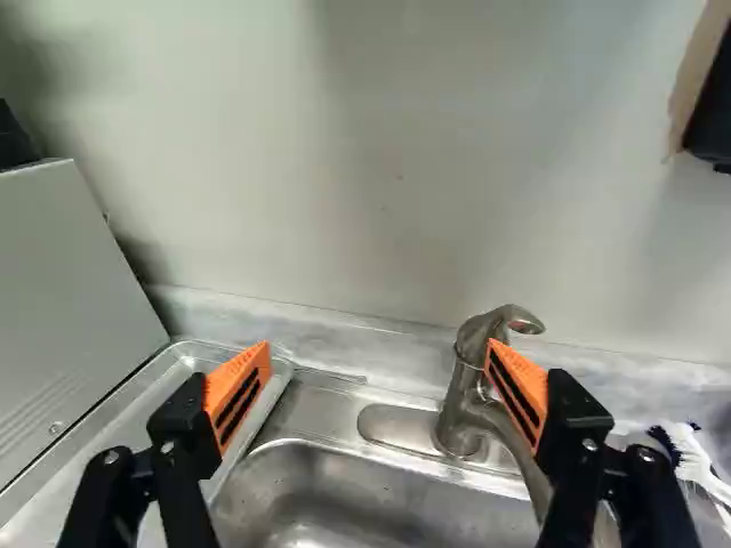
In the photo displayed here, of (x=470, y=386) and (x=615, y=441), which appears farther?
(x=615, y=441)

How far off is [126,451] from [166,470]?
2.7cm

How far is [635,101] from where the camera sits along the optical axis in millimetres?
220

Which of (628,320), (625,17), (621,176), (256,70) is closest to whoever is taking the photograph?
(625,17)

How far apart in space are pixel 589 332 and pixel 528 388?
0.294 m

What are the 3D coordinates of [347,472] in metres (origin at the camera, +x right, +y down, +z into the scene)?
(-0.036, 0.238, 0.350)

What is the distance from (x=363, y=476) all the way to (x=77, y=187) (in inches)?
19.56

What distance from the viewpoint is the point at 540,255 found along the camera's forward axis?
1.009ft

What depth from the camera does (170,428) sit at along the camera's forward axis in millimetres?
103

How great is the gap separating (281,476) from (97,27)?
1.903 feet

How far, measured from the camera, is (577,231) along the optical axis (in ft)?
0.935

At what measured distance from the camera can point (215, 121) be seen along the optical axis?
31.2 centimetres

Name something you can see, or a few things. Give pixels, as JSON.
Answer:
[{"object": "shallow metal tray", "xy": [150, 405]}, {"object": "white brush", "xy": [691, 451]}]

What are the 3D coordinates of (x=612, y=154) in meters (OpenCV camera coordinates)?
(0.218, -0.122, 0.244)

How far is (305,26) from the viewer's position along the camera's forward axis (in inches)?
9.68

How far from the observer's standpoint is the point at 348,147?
0.965 feet

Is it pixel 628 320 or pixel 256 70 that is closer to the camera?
pixel 256 70

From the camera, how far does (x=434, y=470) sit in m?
0.320
